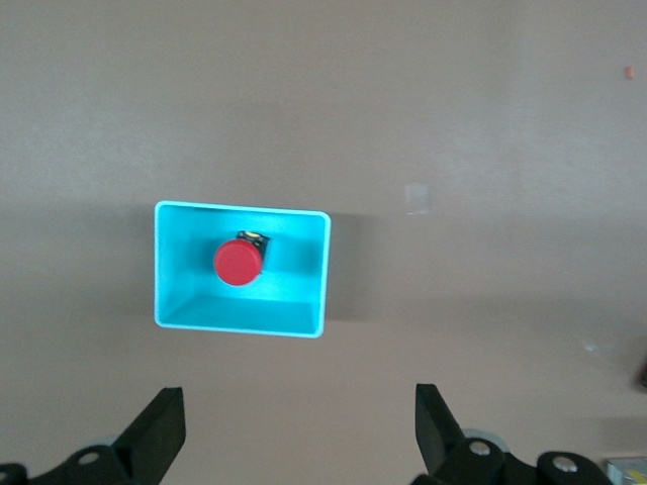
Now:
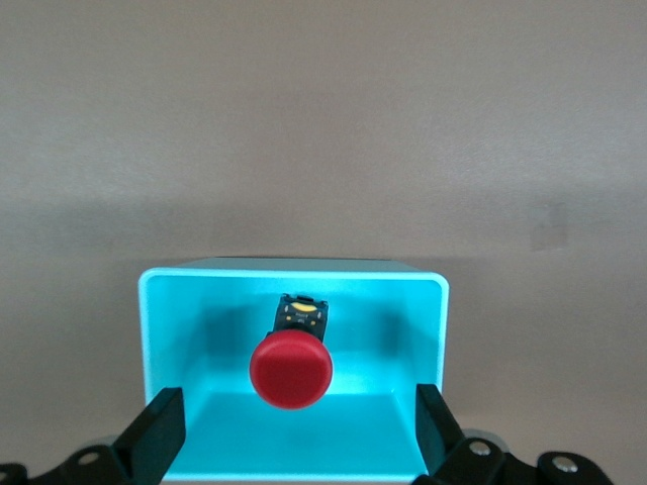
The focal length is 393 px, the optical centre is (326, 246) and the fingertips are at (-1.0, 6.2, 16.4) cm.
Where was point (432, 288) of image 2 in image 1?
[321, 222]
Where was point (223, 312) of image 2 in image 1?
[205, 242]
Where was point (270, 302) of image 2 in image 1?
[233, 234]
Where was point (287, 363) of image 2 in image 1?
[235, 257]
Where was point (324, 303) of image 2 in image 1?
[267, 237]
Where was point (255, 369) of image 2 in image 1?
[216, 260]
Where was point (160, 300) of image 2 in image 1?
[166, 222]
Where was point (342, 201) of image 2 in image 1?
[284, 173]
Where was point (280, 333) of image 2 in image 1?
[233, 241]
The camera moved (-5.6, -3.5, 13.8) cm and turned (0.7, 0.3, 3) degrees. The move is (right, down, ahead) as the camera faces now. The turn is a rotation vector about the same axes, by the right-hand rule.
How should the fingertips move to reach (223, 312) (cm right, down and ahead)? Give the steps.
Same point in image 1: (205, 242)
Lens distortion: small
Corrected for the turn = (205, 242) rotated by (-0.7, -0.3, -3) degrees = (203, 253)
Parallax in y = 253 - 312 = -59 px
Pixels from centre = 253 - 246 = 7 px
Depth = (focal length * move down - pixels from centre * move ahead) / parallax = (393 * (-3.5) - 7 * 13.8) / (-59) = (-1375.5 - 96.6) / (-59) = -1472.1 / (-59) = 25.0 cm
Right of the camera = (x - centre x) * depth / focal length = (223 - 326) * 25.0 / 393 = -6.6 cm
Down from the camera = (y - centre y) * depth / focal length = (312 - 246) * 25.0 / 393 = 4.2 cm
Offset = (right, down, depth) - fingertips = (-6.6, 4.2, 25.0) - (-1.0, 6.2, 16.4) = (-5.6, -2.0, 8.6) cm
Between the fingers? no
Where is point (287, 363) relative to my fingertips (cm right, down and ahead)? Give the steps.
Same point in image 1: (235, 257)
Lens distortion: small
Corrected for the turn = (235, 257) rotated by (-0.7, -0.3, -3) degrees = (234, 267)
Parallax in y = 267 - 363 = -96 px
Pixels from centre = 267 - 246 = 21 px
Depth = (focal length * move down - pixels from centre * move ahead) / parallax = (393 * (-3.5) - 21 * 13.8) / (-96) = (-1375.5 - 289.8) / (-96) = -1665.3 / (-96) = 17.3 cm
Right of the camera = (x - centre x) * depth / focal length = (287 - 326) * 17.3 / 393 = -1.7 cm
Down from the camera = (y - centre y) * depth / focal length = (363 - 246) * 17.3 / 393 = 5.2 cm
Offset = (right, down, depth) - fingertips = (-1.7, 5.2, 17.3) - (-1.0, 6.2, 16.4) = (-0.7, -1.0, 0.9) cm
Between the fingers? maybe
